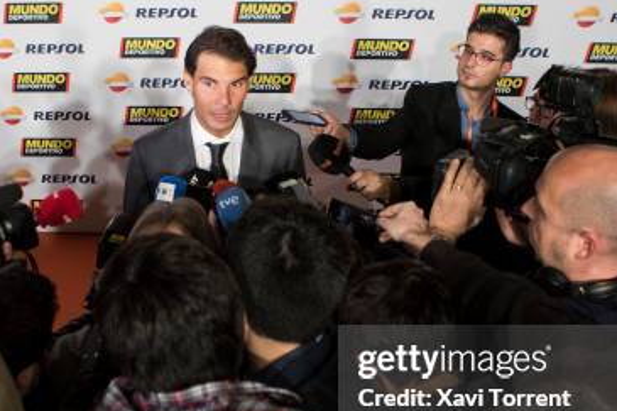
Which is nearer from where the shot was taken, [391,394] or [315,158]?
[391,394]

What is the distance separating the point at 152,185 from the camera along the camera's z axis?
7.56 ft

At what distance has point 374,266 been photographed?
1.27 meters

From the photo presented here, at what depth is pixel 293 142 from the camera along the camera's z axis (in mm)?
2433

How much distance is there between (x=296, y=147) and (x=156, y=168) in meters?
0.50

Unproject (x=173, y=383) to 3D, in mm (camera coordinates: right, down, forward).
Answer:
(-197, 258, 967)

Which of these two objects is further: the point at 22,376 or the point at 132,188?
the point at 132,188

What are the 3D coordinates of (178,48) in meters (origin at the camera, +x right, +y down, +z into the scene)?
(-0.70, -0.84, 3.70)

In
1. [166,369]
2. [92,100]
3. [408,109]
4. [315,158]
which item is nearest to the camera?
[166,369]

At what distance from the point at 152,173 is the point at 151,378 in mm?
1406

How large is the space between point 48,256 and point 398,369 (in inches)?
116

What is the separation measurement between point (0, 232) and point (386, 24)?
2667 mm

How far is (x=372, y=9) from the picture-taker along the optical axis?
12.2 ft

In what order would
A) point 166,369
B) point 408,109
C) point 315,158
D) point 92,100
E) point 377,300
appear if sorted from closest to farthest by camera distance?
point 166,369, point 377,300, point 315,158, point 408,109, point 92,100

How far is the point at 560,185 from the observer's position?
4.73ft

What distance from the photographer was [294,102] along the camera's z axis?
12.6 feet

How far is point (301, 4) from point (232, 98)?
164 cm

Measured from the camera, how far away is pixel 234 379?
101 centimetres

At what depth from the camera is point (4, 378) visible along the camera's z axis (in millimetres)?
974

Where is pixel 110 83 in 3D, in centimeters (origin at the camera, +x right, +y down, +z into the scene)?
(-109, -67, 375)

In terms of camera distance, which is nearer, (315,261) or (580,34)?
(315,261)

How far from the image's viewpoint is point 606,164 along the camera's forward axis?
4.66 feet

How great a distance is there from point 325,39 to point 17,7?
5.36ft
